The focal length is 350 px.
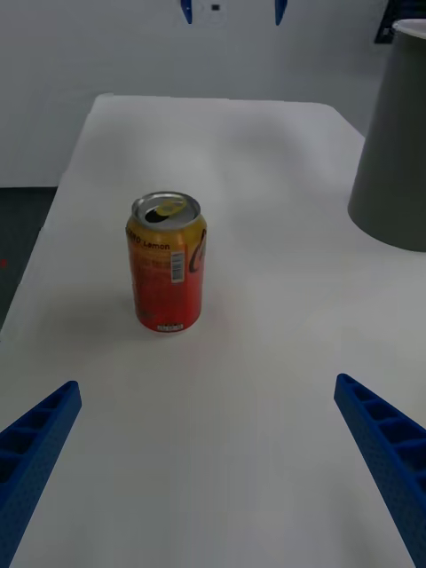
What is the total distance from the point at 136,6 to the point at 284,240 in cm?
150.6

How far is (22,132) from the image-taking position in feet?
5.791

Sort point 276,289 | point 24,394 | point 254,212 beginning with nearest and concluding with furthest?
point 24,394 → point 276,289 → point 254,212

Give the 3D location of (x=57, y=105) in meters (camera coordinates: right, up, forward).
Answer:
(-0.741, 0.886, 1.682)

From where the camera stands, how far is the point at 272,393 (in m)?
0.303

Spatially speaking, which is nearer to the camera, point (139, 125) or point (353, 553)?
point (353, 553)

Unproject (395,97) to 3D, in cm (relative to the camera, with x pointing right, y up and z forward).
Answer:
(21.7, 22.2, 40.3)

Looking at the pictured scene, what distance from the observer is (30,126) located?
1747mm

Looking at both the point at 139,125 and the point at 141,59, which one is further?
the point at 141,59

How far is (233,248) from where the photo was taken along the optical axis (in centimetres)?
45.3

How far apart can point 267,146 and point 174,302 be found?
1.734 feet

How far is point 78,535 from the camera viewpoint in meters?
0.216

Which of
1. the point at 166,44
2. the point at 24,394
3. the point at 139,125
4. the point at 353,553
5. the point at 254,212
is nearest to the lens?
the point at 353,553

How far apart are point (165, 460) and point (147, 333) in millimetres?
121

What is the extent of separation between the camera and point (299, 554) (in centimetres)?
22.1

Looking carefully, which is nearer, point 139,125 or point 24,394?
point 24,394

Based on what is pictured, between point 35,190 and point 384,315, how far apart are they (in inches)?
88.20

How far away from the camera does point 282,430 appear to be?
0.280m

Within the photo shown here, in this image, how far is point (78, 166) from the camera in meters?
0.581

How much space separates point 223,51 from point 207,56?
76 millimetres

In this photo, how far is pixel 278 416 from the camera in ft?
0.947

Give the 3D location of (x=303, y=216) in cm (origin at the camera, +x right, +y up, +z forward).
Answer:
(14.3, 10.7, 52.6)

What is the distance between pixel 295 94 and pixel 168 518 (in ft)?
6.418
